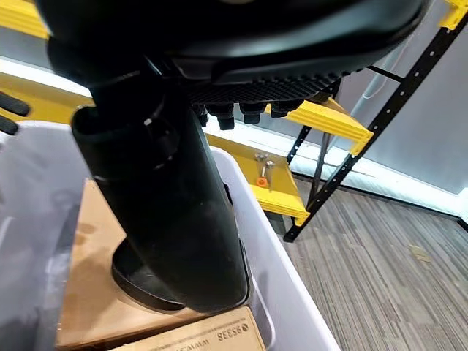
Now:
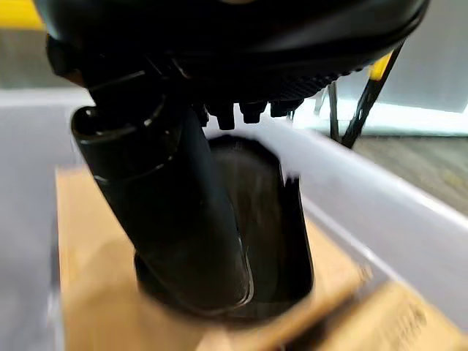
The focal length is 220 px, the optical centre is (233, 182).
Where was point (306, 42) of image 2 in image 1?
on the gripper
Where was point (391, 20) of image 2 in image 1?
on the gripper
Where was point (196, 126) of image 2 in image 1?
on the gripper
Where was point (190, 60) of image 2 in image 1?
on the gripper
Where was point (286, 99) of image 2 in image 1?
on the gripper
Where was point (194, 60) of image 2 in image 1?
on the gripper
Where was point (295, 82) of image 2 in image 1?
on the gripper
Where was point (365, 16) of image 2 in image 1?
on the gripper
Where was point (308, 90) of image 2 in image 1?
on the gripper
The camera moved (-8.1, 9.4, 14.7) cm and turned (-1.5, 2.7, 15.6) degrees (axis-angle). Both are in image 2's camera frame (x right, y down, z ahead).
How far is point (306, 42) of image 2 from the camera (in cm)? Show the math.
In image 1: it moves with the camera, so can't triangulate
Depth by eye ≈ 4.7 cm
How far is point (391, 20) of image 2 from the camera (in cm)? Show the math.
In image 1: it moves with the camera, so can't triangulate
Depth by eye ≈ 4.4 cm
